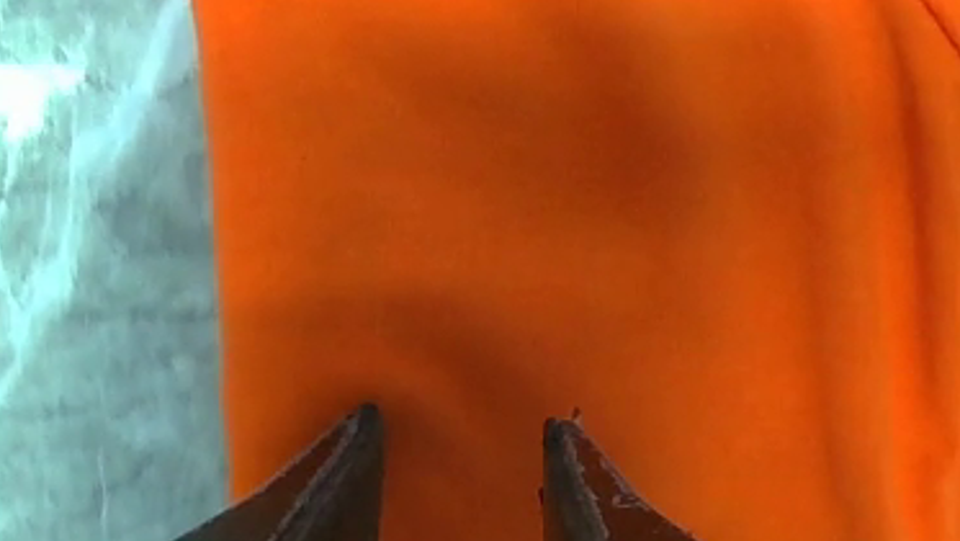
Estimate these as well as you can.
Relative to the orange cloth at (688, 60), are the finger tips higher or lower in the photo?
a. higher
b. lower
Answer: b. lower
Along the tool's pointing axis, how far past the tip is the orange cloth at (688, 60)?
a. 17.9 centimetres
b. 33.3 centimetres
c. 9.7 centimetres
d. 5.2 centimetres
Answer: d. 5.2 centimetres
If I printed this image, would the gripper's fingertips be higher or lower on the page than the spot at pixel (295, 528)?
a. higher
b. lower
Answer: a. higher
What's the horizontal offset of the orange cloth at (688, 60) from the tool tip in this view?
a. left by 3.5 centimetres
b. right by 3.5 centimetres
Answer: b. right by 3.5 centimetres
